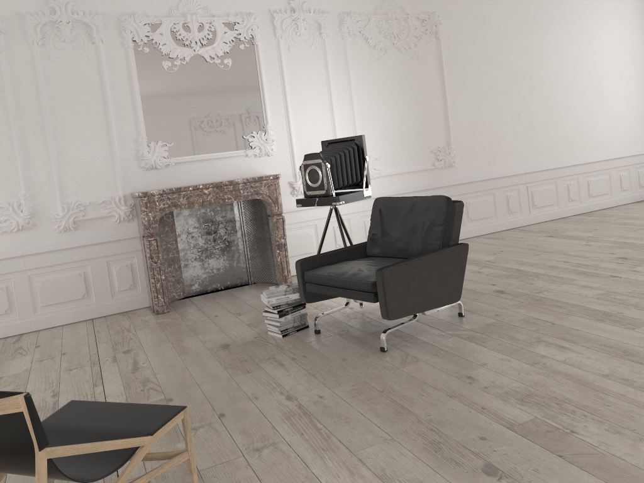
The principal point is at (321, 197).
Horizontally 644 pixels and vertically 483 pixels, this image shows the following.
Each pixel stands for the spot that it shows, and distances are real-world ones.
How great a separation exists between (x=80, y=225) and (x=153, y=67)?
5.99 feet

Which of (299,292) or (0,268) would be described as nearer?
(299,292)

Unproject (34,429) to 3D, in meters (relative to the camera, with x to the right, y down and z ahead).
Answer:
(-0.87, 0.71, 1.68)

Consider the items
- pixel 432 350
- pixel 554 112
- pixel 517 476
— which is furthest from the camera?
pixel 554 112

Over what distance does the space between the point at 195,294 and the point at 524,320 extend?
367 centimetres

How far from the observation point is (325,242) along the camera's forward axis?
682 centimetres

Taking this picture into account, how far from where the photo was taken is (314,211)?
6743 mm

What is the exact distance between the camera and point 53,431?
2283 millimetres

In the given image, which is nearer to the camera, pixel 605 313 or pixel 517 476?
pixel 517 476

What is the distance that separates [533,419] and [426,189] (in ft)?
16.0

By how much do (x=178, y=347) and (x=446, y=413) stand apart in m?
2.41

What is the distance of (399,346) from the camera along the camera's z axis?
386 centimetres

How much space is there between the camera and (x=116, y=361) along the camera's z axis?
430 centimetres

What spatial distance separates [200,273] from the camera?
632cm

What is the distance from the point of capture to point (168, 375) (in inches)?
151

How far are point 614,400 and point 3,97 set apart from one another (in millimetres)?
5613

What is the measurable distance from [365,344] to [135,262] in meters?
3.02

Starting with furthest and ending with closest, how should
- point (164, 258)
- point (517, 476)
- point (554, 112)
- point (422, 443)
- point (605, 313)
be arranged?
point (554, 112)
point (164, 258)
point (605, 313)
point (422, 443)
point (517, 476)

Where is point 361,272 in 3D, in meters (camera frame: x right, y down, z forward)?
(0.28, 0.53, 3.92)

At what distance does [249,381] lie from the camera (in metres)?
3.56

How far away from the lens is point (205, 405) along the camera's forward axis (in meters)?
3.27

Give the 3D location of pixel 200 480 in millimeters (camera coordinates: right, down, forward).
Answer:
(-544, 1269, 2486)

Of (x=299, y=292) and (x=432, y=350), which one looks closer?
(x=432, y=350)
